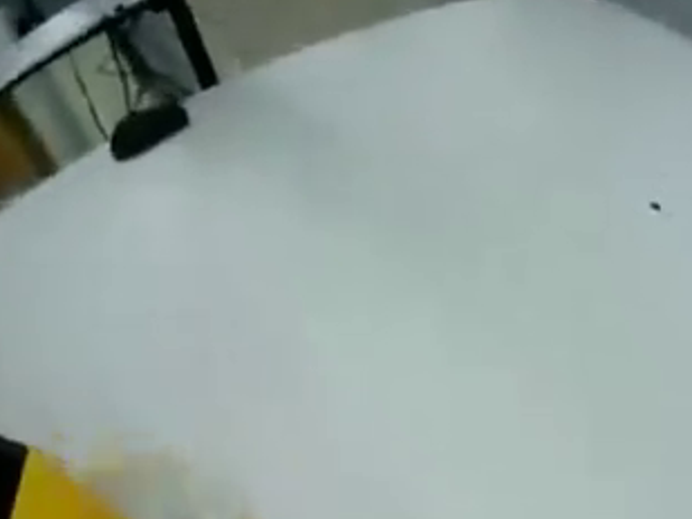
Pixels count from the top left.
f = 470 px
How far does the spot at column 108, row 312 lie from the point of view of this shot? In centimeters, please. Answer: 32.5
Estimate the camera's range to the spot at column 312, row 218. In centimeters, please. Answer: 36.2
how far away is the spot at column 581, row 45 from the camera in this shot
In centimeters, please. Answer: 57.4
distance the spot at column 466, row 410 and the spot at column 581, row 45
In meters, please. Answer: 0.588
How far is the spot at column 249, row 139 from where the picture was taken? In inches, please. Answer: 18.4
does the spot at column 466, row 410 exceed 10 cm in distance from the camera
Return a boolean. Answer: true
